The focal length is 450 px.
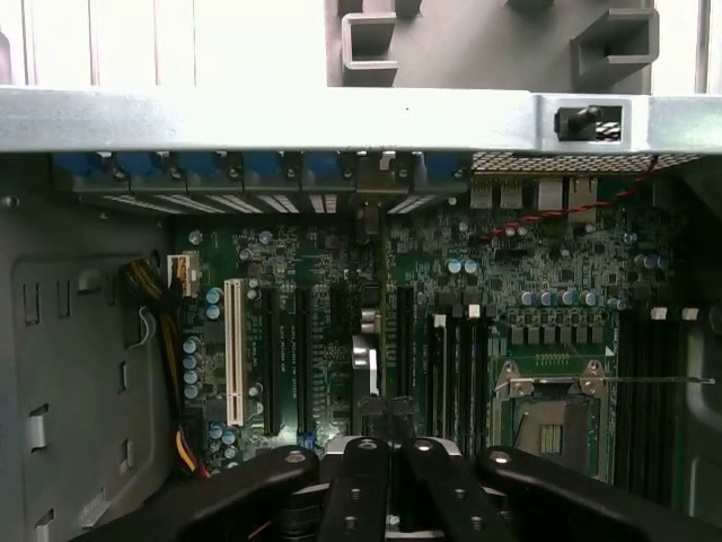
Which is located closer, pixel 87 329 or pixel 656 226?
pixel 87 329

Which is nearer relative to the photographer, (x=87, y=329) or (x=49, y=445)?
(x=49, y=445)

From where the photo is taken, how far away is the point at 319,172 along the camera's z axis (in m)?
0.156

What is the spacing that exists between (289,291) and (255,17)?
177 mm

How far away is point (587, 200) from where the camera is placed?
249mm

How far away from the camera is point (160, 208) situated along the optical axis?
21.4 centimetres

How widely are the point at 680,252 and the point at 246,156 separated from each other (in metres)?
0.282

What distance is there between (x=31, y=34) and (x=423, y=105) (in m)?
0.289

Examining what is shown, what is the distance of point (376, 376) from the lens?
26.8cm

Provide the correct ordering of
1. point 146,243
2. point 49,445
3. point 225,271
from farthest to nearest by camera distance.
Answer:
point 225,271, point 146,243, point 49,445

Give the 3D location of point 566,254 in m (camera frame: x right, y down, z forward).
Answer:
(0.126, -0.013, 0.268)

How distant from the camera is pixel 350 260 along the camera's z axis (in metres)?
0.272

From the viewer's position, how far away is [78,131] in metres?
0.116

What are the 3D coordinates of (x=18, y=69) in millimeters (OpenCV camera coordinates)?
(-212, -129, 273)

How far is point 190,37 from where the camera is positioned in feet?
0.918

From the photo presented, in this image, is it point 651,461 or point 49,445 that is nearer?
point 49,445

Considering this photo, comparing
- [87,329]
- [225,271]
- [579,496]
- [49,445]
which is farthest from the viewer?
[225,271]

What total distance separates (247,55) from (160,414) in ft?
0.744

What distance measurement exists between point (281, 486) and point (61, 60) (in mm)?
308

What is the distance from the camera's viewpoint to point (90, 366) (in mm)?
185

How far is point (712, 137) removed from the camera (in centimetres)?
12.6

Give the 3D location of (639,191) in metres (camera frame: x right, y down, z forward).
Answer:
(0.173, -0.053, 0.273)

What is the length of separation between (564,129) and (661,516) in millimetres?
96
